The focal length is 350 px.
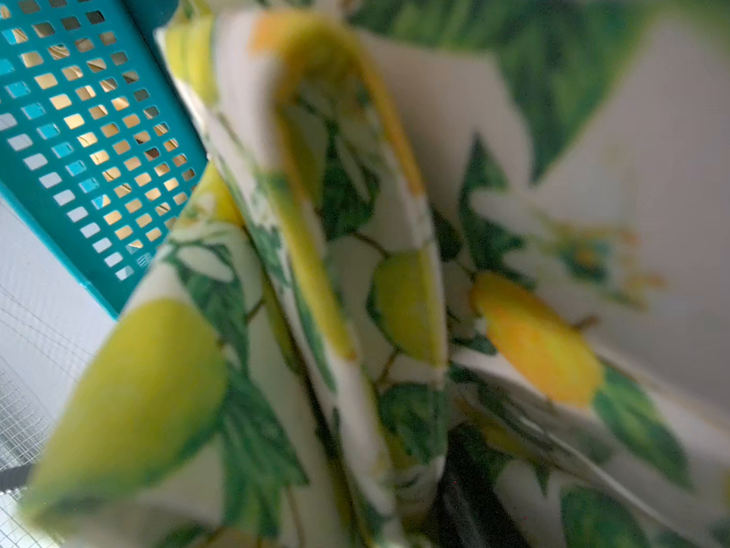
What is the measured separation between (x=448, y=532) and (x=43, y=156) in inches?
9.97

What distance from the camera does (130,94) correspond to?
217 mm

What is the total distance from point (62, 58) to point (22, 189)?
0.236 feet

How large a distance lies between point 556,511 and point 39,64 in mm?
285

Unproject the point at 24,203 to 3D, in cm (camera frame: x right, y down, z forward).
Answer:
(-18.1, -3.6, 18.6)

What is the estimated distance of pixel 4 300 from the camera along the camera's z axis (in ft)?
1.697

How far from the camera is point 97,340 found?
56.9cm

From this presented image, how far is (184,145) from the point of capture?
24.6 cm

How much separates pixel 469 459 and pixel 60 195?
0.244 metres

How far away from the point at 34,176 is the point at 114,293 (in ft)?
0.241

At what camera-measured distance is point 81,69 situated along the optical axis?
0.198 m

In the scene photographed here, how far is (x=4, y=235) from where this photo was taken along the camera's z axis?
51.3 centimetres

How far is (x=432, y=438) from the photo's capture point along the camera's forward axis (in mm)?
71

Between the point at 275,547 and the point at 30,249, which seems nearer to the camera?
the point at 275,547

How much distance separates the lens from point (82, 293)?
559 mm

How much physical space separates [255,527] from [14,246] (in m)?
0.685

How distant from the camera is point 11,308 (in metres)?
0.522

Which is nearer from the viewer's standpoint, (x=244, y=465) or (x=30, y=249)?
(x=244, y=465)

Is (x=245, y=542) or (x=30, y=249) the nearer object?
(x=245, y=542)

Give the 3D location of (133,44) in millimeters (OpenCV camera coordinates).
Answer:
(-145, -135, 214)

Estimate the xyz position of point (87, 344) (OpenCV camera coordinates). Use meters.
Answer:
(-0.436, 0.102, 0.564)
